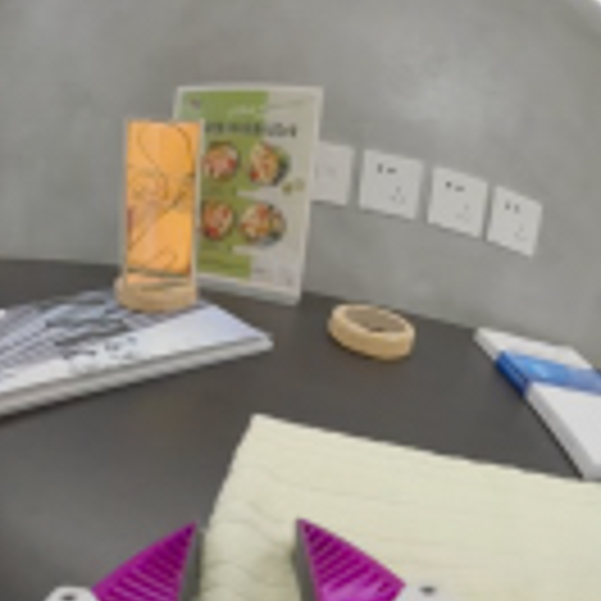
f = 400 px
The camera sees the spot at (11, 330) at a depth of 0.349 metres.
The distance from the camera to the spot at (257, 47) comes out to 0.524 metres.
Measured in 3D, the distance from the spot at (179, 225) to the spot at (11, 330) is 0.222 metres.
